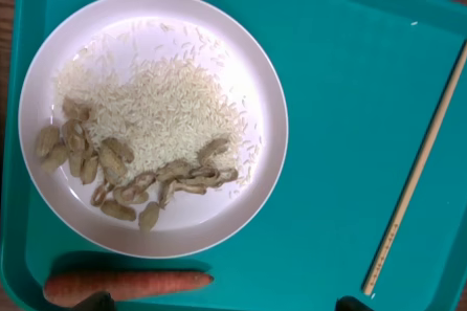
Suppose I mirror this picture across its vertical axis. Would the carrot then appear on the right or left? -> Right.
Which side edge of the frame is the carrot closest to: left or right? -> Left.
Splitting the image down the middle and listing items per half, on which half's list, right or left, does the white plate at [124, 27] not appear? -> Right.
